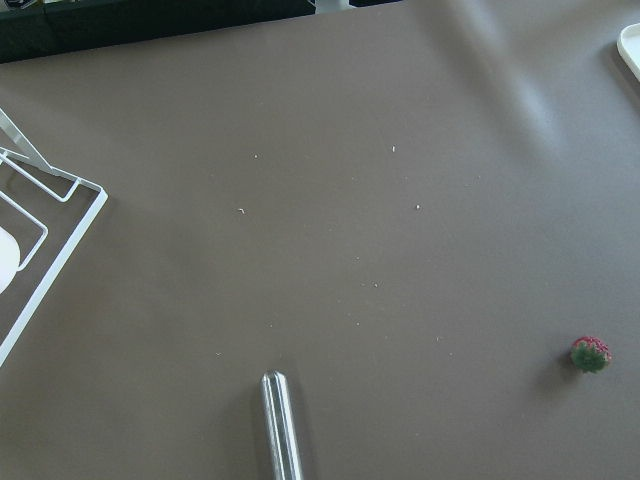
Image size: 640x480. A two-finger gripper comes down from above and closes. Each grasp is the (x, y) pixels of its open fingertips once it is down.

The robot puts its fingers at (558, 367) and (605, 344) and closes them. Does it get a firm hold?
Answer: Yes

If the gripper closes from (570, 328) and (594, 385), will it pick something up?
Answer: Yes

